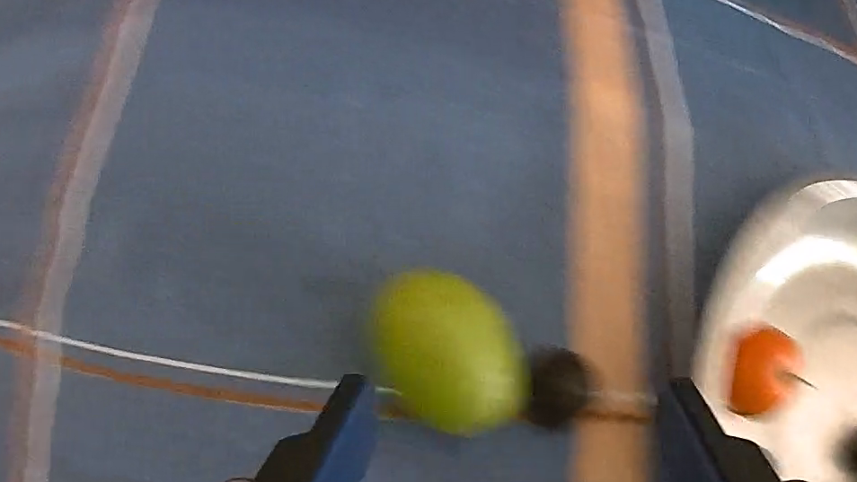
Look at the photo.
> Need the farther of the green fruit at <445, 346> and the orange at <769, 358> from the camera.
the orange
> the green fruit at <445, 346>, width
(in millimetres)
40 mm
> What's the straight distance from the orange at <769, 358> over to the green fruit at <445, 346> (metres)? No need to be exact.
0.12 m
